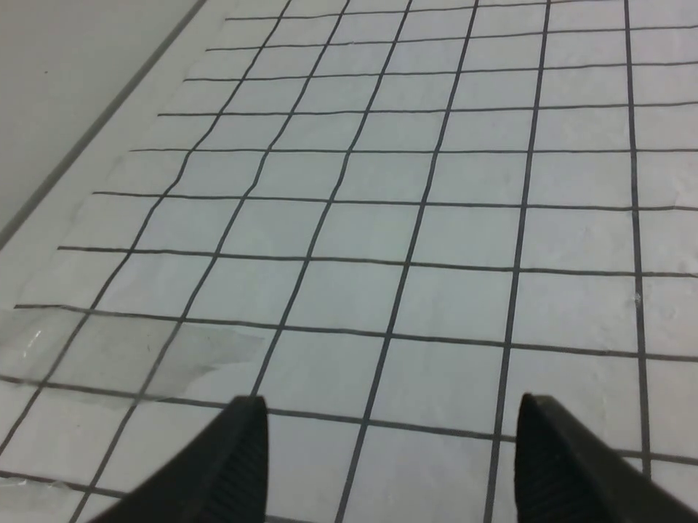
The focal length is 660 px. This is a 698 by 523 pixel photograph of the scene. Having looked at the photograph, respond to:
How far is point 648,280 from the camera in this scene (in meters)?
0.269

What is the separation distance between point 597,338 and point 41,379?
0.238 metres

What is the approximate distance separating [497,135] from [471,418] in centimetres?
17.5

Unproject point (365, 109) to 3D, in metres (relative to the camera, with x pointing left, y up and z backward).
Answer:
(-0.010, 0.092, -0.399)

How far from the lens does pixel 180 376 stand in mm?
281

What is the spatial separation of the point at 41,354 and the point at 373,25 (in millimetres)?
312

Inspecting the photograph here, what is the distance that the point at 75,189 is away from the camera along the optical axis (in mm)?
400

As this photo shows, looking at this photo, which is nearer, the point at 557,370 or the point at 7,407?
the point at 557,370

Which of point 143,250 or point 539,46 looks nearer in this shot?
point 143,250

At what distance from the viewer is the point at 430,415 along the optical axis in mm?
245

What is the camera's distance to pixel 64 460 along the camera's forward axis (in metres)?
0.264

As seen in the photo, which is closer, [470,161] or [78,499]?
[78,499]

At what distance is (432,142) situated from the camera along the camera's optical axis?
0.363 meters

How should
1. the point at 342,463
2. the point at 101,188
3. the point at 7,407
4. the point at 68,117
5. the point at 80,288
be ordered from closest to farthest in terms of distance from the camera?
the point at 342,463, the point at 7,407, the point at 80,288, the point at 101,188, the point at 68,117

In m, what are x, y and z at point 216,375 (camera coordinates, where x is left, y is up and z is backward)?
(0.056, -0.048, -0.278)

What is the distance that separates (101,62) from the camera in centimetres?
51.4

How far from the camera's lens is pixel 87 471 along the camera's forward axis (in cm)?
25.8

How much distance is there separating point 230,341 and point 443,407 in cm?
10.0

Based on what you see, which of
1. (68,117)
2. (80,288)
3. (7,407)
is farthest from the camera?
(68,117)

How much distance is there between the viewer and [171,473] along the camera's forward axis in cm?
8.8

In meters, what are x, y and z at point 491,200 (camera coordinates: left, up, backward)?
(-0.070, 0.030, -0.321)

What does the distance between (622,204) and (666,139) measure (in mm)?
54

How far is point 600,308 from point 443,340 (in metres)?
0.065
